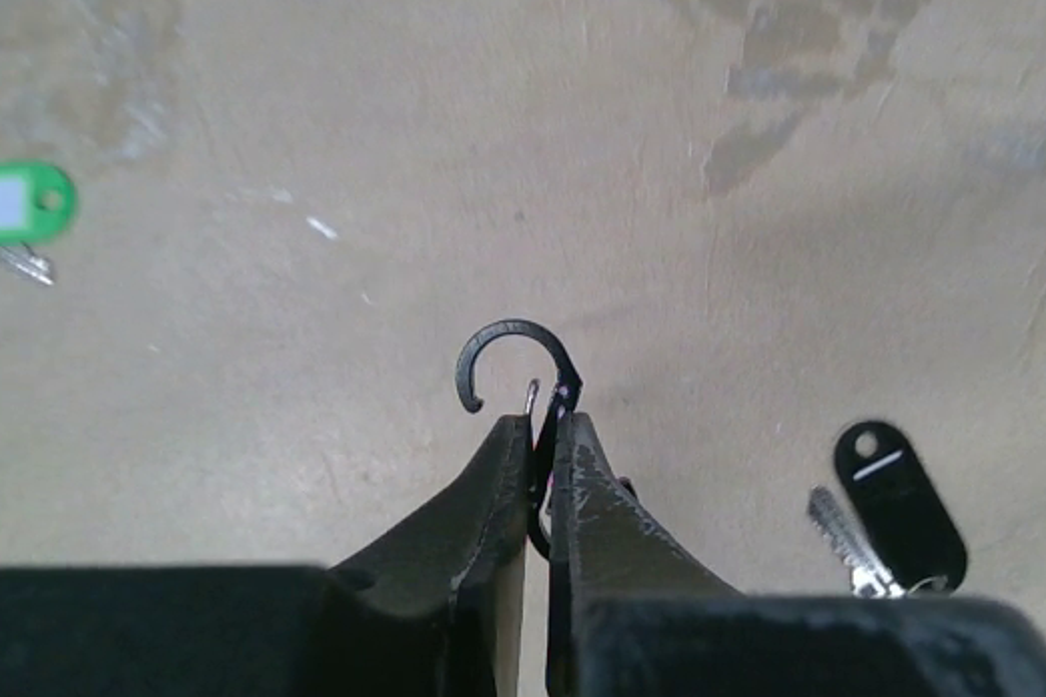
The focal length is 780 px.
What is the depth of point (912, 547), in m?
0.202
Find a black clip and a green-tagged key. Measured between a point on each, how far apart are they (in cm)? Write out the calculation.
Black clip: at (546, 443), depth ≈ 12.9 cm
Green-tagged key: at (15, 203), depth ≈ 20.6 cm
Difference across the image ≈ 15.5 cm
Depth difference = 20.6 − 12.9 = 7.7 cm
Distance = √(difference across the image² + depth difference²) = √(15.5² + 7.7²) = 17.3 cm
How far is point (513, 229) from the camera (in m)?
0.213
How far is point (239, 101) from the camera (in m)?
0.215
